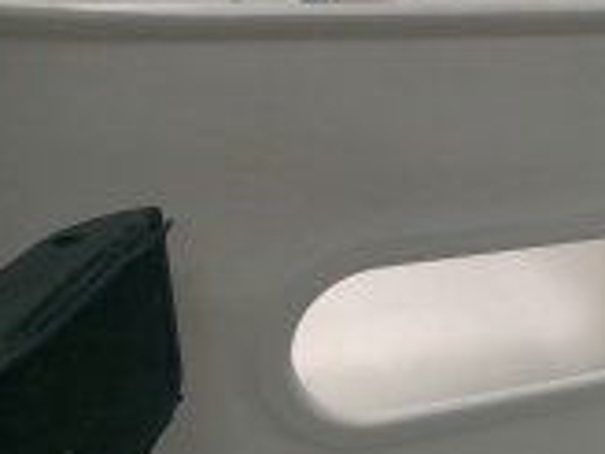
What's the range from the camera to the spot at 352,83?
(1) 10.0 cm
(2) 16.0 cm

1

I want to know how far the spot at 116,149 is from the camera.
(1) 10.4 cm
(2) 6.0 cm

1

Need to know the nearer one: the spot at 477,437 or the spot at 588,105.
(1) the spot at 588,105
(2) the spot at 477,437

1

